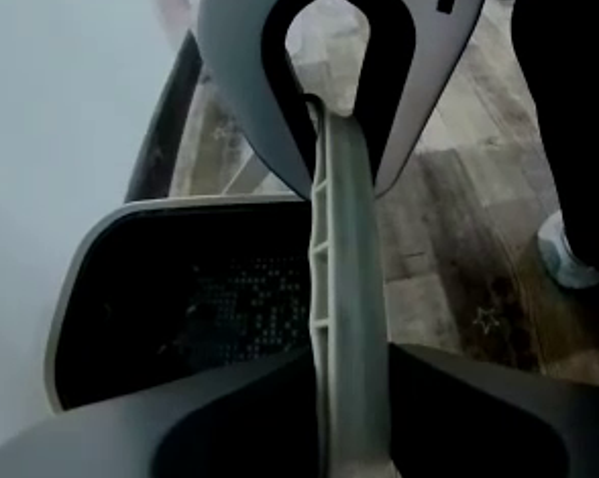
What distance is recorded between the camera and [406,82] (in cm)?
9.6

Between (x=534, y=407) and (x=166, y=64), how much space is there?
0.760 m

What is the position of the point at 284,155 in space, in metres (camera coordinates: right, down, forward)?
(-0.006, -0.031, 0.112)

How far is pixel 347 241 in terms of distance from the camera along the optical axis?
0.103 m

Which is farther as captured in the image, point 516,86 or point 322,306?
point 516,86

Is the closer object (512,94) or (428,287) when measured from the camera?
(428,287)

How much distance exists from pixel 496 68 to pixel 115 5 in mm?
808

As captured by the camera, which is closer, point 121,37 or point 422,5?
point 422,5

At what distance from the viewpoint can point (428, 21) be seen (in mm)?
79

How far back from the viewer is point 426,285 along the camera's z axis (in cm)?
40.8

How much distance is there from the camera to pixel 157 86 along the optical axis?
565 mm

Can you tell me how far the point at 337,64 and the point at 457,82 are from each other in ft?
0.948

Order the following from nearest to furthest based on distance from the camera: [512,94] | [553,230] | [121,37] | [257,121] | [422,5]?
[422,5] → [257,121] → [553,230] → [121,37] → [512,94]

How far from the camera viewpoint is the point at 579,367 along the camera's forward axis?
30.8 centimetres

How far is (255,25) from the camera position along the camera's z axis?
7.9cm

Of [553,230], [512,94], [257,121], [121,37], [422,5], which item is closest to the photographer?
[422,5]

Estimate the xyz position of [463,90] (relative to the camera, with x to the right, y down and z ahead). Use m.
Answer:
(0.349, -0.318, 0.553)

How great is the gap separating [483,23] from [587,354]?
87.8 cm

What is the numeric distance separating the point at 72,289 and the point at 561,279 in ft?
1.899

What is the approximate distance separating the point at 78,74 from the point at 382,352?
50.1 cm

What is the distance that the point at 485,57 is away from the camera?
586 millimetres

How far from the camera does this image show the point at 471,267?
0.403 m

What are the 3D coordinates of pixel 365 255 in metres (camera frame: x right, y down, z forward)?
(0.022, 0.006, 0.102)
